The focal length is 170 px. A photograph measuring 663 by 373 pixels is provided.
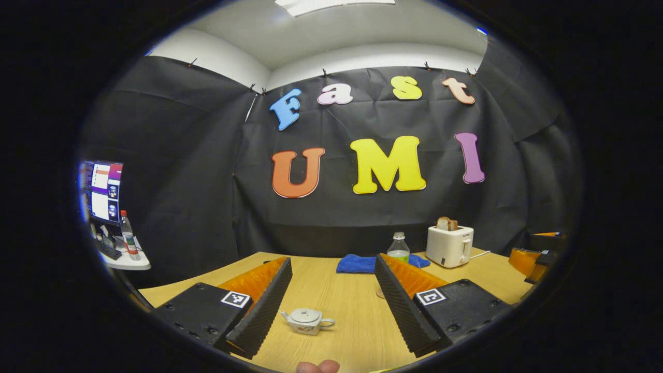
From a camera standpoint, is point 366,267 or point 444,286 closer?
point 444,286

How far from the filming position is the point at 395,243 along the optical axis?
0.358m

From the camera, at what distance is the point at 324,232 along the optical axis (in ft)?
2.461

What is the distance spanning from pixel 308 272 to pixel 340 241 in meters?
0.231

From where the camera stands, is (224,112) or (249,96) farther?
(249,96)

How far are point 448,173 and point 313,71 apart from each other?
137.0cm

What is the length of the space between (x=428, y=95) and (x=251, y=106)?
50.25 inches

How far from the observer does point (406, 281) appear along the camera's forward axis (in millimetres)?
94

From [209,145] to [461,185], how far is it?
140.2cm

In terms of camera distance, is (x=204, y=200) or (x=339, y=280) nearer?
(x=339, y=280)

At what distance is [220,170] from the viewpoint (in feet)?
2.771

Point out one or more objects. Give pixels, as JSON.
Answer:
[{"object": "small teapot", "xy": [307, 320]}]

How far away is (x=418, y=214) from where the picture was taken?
2.126ft

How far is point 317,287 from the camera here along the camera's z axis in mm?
427

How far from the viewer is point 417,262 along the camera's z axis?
485mm

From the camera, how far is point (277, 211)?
84.2 centimetres

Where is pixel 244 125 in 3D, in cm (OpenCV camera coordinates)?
(-63.7, -54.4, 100.1)

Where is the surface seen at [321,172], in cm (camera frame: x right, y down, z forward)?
(-5.3, -10.6, 82.7)
